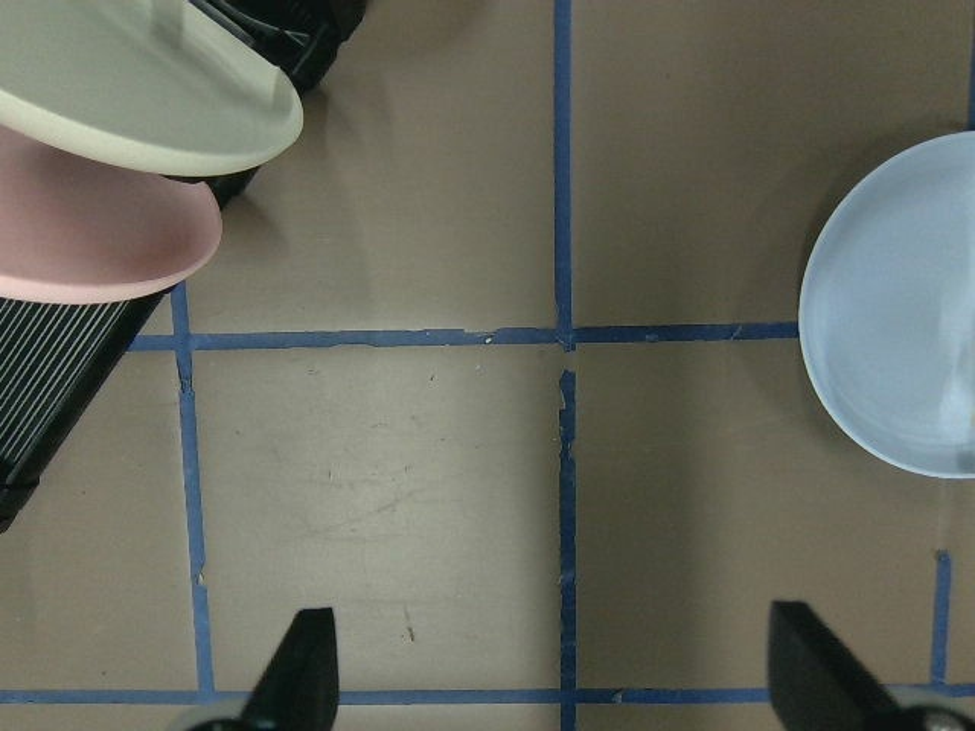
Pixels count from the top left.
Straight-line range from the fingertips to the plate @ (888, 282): three hundred seventy-two millimetres.
